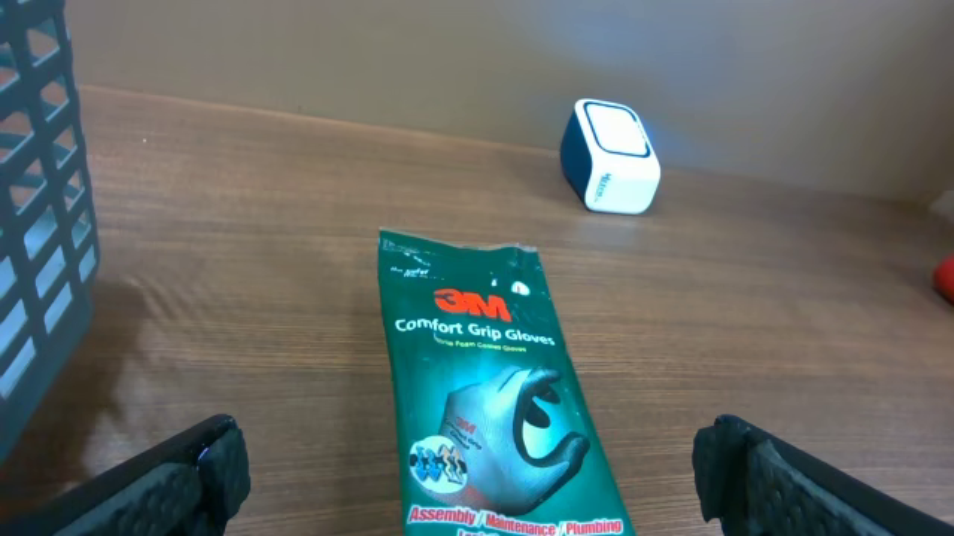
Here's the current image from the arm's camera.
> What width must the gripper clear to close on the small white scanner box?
approximately 109 mm
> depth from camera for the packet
approximately 249 mm
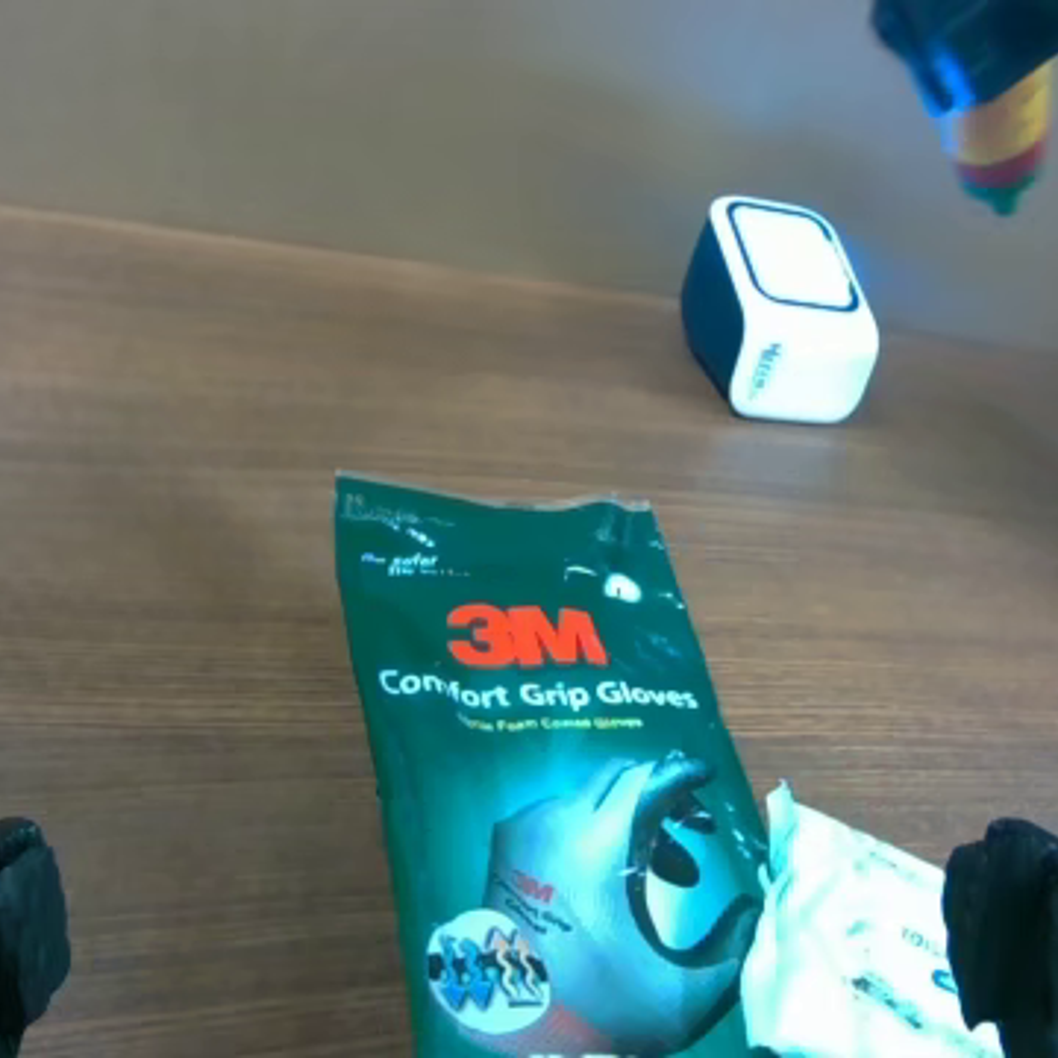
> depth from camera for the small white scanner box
approximately 525 mm
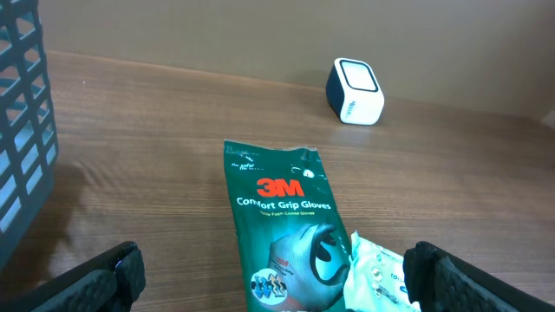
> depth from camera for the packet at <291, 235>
approximately 286 mm
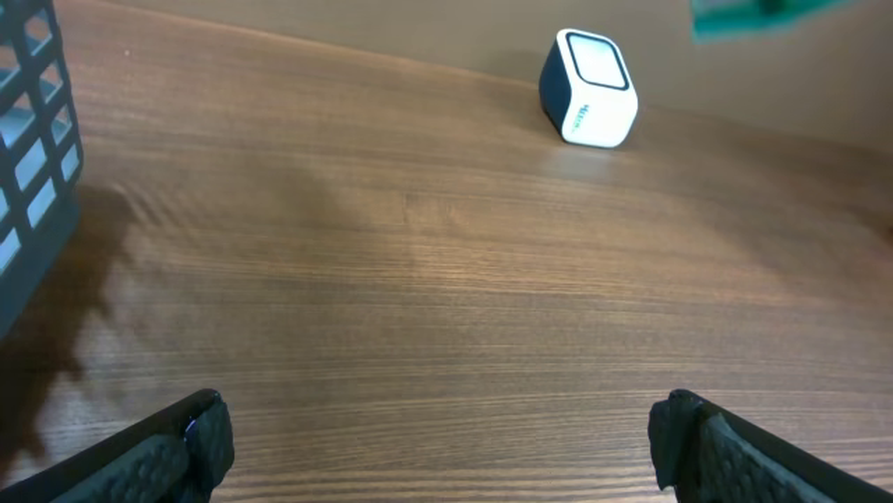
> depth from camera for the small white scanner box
approximately 493 mm
